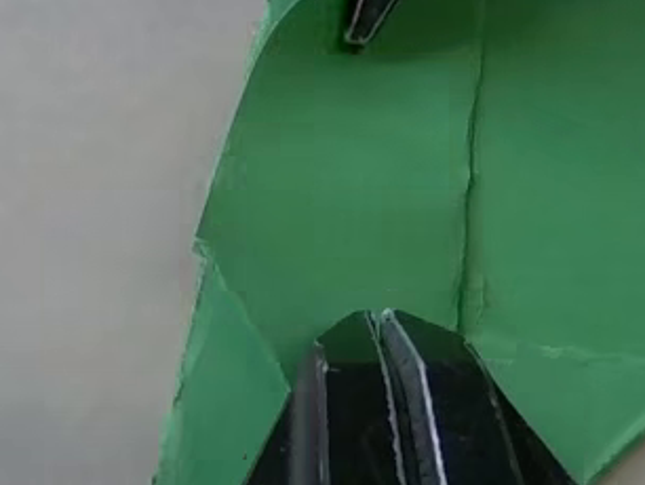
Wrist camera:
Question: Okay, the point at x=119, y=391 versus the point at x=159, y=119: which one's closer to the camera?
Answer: The point at x=119, y=391.

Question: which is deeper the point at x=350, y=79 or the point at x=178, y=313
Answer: The point at x=350, y=79.

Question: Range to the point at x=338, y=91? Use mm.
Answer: Approx. 133mm.

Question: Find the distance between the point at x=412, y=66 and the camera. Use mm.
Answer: Approx. 136mm.

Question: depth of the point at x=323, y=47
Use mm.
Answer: Approx. 138mm.

